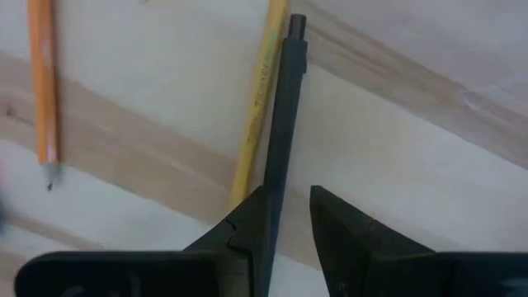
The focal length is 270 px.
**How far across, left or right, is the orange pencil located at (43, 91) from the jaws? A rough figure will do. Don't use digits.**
Eleven centimetres to the left.

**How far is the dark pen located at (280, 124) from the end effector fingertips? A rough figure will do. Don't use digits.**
Three centimetres.

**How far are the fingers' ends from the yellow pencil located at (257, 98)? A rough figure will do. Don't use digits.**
Four centimetres.

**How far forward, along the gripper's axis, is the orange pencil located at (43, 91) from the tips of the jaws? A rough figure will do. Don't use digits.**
Two centimetres.

